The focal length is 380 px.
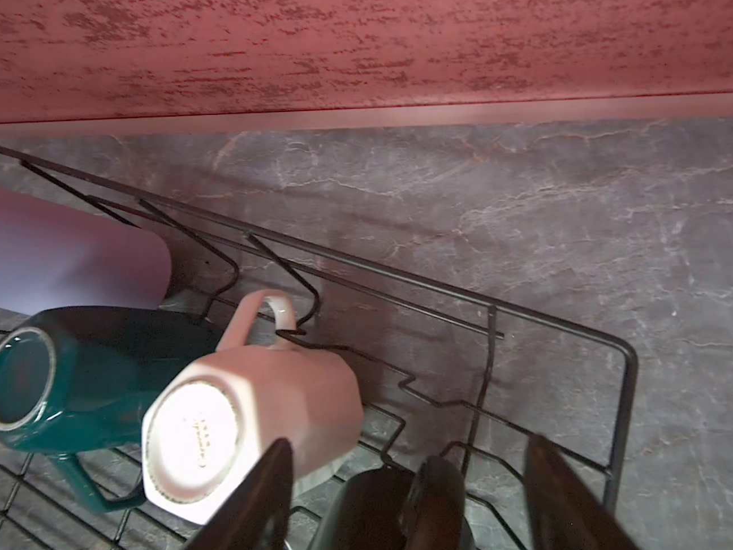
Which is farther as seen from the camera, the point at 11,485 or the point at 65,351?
the point at 11,485

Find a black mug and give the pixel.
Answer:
[377,525]

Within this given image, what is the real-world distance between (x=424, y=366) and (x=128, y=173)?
14.10 inches

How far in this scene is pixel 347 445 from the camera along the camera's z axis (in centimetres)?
23.2

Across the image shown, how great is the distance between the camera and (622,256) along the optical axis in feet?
0.858

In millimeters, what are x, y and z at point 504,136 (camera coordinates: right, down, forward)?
(117, -109, 304)

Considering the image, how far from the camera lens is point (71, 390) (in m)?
0.208

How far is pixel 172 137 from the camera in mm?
411

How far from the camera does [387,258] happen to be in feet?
1.036

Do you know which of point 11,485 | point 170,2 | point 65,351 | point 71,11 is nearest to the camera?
point 65,351

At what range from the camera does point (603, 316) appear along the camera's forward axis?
259mm

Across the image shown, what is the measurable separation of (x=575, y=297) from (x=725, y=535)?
0.499 feet

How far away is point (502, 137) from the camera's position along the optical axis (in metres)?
0.304

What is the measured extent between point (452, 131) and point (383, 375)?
0.653 ft

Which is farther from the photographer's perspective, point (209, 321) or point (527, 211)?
point (209, 321)

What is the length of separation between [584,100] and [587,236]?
4.36 inches

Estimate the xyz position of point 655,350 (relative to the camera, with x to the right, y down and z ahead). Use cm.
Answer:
(19.8, 4.8, 24.6)

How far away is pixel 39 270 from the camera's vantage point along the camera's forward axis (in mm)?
251
